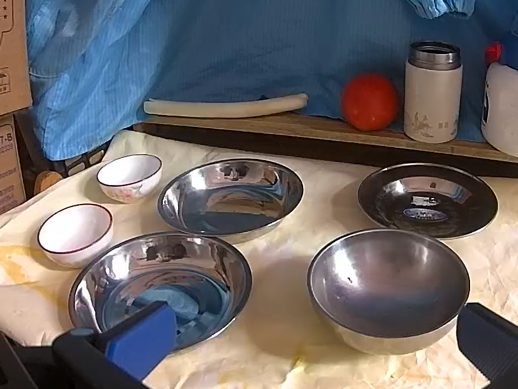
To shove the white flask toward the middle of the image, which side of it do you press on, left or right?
right
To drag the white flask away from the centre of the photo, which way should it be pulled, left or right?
right
